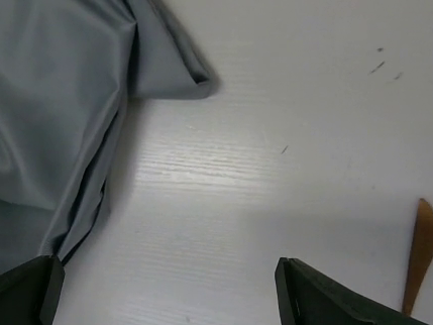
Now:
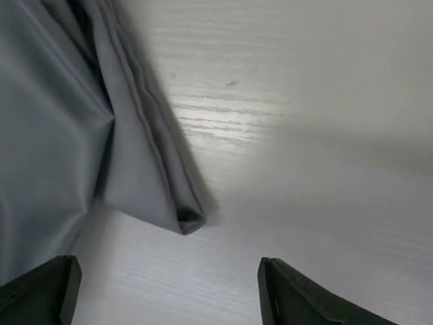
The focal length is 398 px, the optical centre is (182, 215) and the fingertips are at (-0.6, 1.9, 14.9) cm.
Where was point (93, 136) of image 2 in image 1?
[122, 36]
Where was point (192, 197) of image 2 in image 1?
[201, 67]
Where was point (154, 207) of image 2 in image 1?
[175, 74]
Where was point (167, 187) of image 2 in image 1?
[182, 61]
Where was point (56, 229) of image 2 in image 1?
[101, 105]
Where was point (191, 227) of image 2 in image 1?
[203, 84]
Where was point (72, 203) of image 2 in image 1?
[110, 87]
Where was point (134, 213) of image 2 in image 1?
[160, 92]
